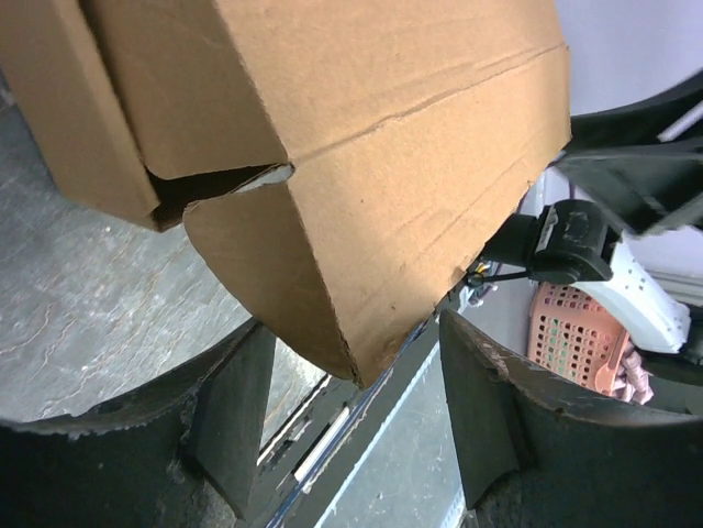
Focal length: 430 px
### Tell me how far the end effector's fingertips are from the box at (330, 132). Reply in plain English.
Right now, the box at (330, 132) is 0.073 m from the gripper tips.

